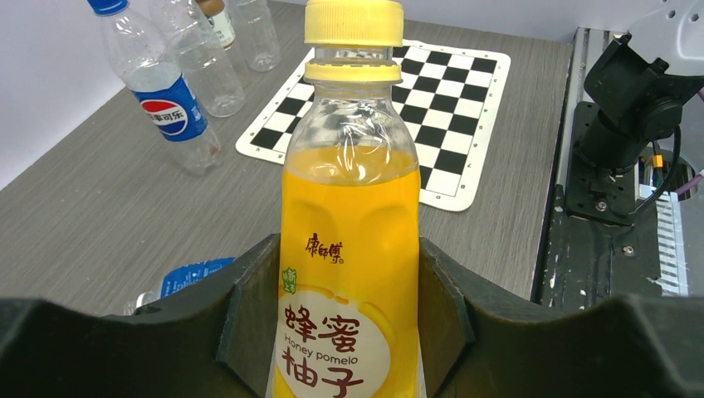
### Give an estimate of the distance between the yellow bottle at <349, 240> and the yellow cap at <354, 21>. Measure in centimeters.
~6.2 cm

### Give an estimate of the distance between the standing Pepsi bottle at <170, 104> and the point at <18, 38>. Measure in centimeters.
~30.8 cm

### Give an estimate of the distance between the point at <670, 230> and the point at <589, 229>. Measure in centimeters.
~8.4 cm

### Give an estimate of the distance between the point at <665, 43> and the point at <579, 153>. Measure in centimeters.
~15.5 cm

